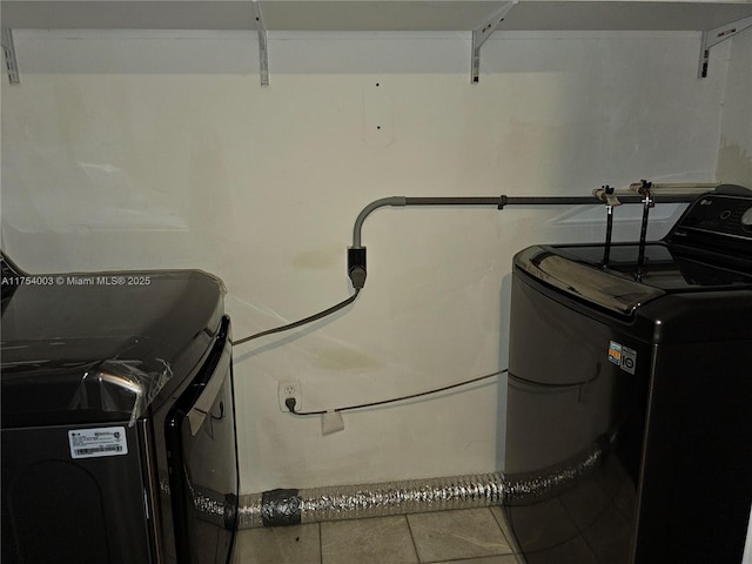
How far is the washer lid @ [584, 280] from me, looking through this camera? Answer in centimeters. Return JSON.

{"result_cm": 175.2}

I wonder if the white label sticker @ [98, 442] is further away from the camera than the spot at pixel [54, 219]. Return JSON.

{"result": false}

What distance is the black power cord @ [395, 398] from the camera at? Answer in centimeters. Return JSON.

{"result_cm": 241.8}

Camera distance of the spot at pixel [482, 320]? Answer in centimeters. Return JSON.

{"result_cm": 239.6}

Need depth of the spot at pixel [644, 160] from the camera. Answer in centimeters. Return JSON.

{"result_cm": 232.8}

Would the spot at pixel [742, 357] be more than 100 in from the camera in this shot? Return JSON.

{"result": false}

